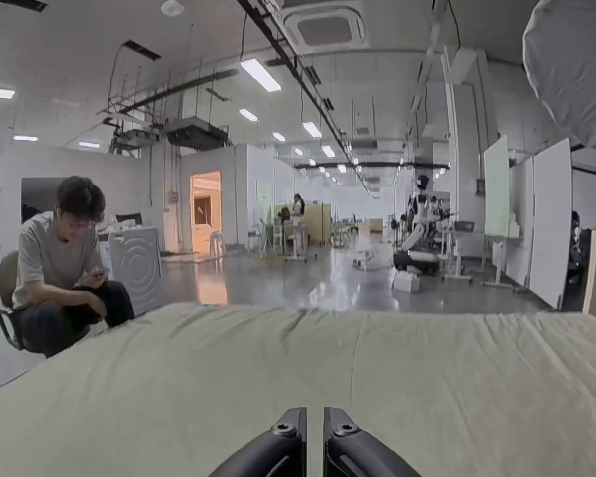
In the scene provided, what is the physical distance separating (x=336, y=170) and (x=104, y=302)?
22.000 ft

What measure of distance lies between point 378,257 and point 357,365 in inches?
197.08

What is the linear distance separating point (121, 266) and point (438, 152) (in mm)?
7386

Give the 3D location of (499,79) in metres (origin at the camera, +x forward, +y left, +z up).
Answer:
(4.950, -4.628, 4.100)

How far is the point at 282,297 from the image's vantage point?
3.133 meters

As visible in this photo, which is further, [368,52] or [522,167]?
[368,52]

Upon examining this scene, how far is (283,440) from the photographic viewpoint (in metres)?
0.071

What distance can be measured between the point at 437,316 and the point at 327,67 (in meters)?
6.829

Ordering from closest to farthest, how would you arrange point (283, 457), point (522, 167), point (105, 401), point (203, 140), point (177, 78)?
point (283, 457)
point (105, 401)
point (522, 167)
point (177, 78)
point (203, 140)

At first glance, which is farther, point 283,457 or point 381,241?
point 381,241

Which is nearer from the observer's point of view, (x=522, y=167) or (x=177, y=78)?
(x=522, y=167)

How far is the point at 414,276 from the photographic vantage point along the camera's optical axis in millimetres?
3068

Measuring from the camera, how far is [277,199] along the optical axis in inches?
301.77

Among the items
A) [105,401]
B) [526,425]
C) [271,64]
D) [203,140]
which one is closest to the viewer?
[526,425]

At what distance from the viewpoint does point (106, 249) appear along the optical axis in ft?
6.774

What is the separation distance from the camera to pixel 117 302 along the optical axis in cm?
115.4

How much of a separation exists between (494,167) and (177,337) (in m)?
4.559

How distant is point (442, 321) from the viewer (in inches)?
33.92

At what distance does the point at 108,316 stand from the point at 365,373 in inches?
47.61

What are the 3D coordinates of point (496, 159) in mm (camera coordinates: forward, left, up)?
(3433, -2907, 1325)

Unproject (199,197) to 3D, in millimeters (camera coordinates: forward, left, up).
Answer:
(7506, 2734, 1213)

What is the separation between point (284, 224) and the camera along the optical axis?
253.25 inches

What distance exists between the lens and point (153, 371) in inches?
23.13
